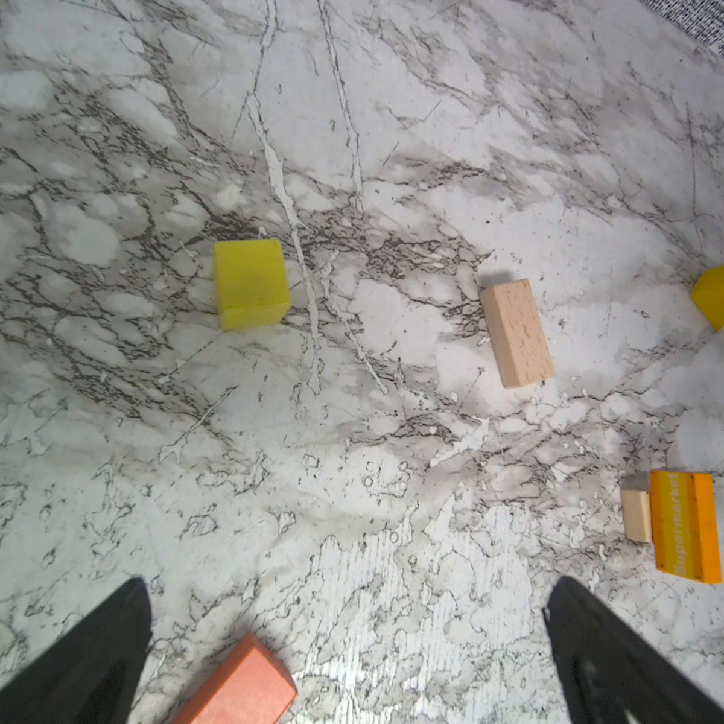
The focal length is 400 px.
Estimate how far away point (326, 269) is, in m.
0.223
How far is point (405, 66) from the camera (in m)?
0.262
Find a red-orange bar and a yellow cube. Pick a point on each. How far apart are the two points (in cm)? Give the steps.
Red-orange bar: pixel (247, 692), depth ~ 16.7 cm
Yellow cube: pixel (251, 280), depth ~ 17.7 cm
Difference across the image ~ 16.1 cm
Depth difference = 17.7 - 16.7 = 1.0 cm
Distance = sqrt(difference across the image**2 + depth difference**2) = sqrt(16.1**2 + 1.0**2) = 16.1 cm
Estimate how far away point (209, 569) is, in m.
0.182
